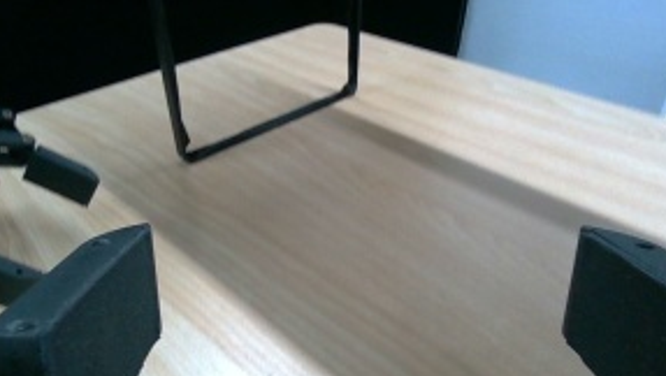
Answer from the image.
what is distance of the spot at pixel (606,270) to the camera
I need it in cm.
8.6 centimeters
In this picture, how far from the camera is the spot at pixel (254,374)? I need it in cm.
23.6 centimeters
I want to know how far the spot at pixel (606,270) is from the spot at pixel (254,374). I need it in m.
0.188 meters
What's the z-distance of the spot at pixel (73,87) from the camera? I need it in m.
1.082 meters
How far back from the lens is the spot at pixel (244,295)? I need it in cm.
28.0 centimeters
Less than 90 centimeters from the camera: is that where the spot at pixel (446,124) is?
Yes
